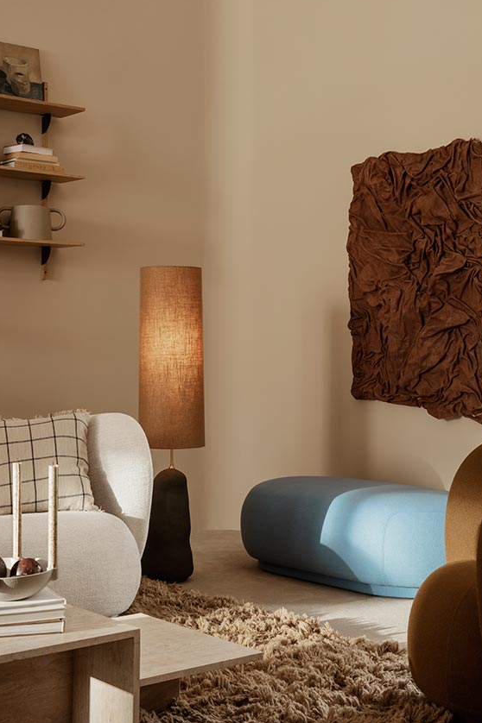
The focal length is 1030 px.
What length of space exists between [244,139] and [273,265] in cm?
76

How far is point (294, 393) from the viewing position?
17.8 feet

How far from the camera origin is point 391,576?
4.05 m

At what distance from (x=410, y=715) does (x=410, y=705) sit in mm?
64

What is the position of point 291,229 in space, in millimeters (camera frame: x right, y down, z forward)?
(268, -702, 5449)

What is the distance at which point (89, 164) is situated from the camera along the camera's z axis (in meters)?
5.26

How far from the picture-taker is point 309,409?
533cm

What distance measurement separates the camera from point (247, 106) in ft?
18.7

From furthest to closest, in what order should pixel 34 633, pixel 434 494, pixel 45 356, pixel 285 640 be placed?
pixel 45 356, pixel 434 494, pixel 285 640, pixel 34 633

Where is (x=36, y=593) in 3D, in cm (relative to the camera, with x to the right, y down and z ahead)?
(-47, 53, 238)

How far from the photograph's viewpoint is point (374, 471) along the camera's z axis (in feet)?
16.5

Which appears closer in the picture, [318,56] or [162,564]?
[162,564]

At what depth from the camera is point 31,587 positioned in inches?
92.4

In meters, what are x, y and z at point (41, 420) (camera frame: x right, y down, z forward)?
(-0.75, 0.22, 3.86)

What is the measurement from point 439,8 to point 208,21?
5.16 ft

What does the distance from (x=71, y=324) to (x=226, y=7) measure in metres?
2.05

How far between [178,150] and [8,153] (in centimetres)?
114

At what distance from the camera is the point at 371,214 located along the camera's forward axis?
4.93 m

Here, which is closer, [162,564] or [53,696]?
[53,696]

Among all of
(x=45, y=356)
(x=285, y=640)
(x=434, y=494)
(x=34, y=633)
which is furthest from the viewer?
(x=45, y=356)

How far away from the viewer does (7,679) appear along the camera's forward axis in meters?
2.42

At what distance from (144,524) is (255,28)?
3.09 m

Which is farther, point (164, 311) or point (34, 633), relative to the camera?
point (164, 311)
